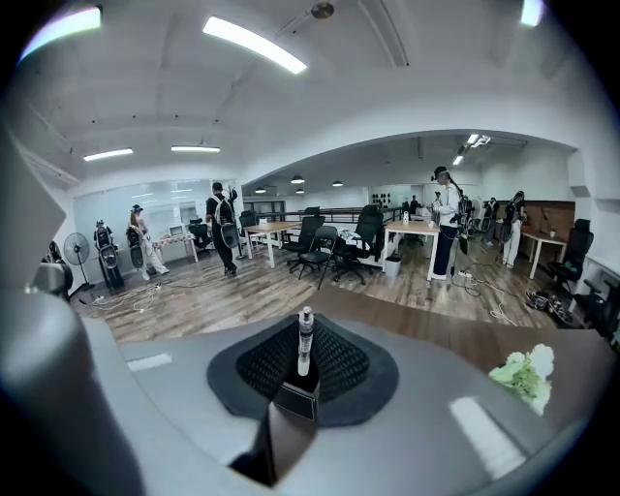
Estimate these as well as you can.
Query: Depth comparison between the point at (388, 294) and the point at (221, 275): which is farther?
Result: The point at (221, 275)
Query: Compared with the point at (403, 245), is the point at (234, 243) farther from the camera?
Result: No
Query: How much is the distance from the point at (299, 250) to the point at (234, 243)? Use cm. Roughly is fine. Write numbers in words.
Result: One hundred eleven centimetres
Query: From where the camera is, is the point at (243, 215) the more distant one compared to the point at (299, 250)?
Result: Yes
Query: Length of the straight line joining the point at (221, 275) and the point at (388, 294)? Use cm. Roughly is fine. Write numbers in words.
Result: Two hundred eighty centimetres
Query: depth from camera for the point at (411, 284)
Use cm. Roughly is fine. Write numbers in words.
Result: One hundred eighty centimetres
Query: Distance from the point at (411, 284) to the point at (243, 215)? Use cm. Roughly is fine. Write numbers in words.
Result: Four hundred seventy-eight centimetres
